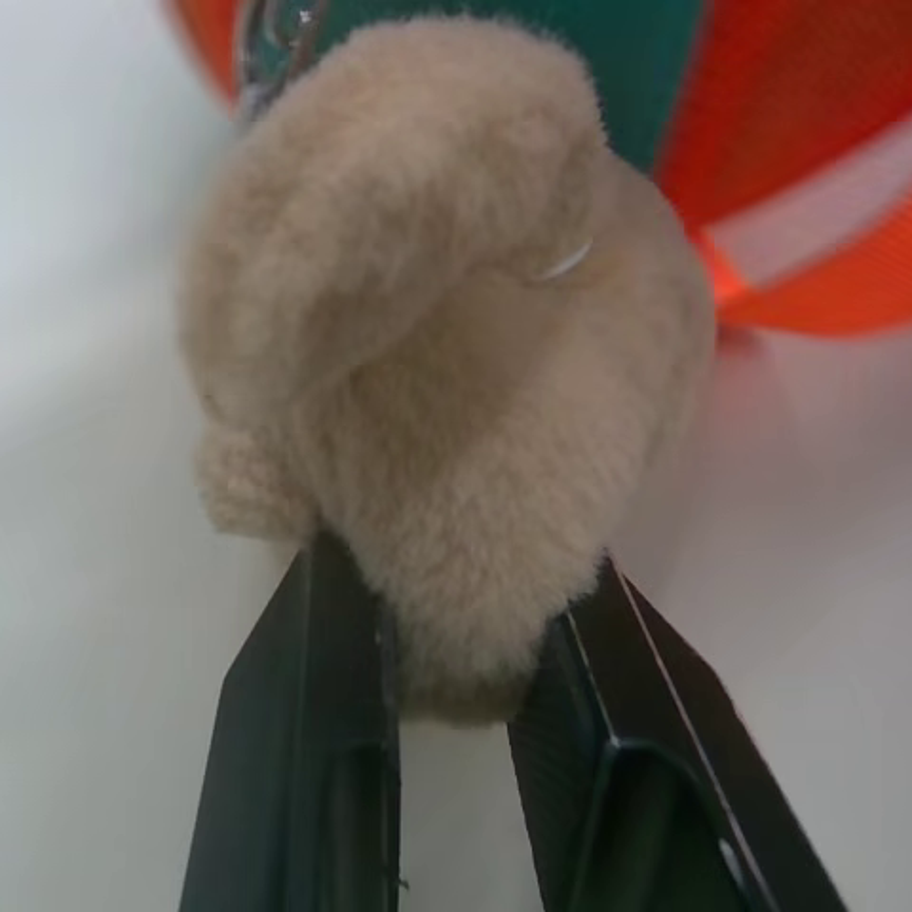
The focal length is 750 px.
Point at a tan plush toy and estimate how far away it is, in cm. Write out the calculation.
Location: (445, 361)
Endpoints: (308, 540), (588, 74)
Size in pixels = √((588 - 308)² + (540 - 74)²) = 544 px
Physical size ≈ 5.1 cm
Distance = focal length · physical size / size in pixels = 750 · 5.1 / 544 = 7.0 cm
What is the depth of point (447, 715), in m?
0.071
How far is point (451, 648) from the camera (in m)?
0.067
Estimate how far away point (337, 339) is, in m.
0.063
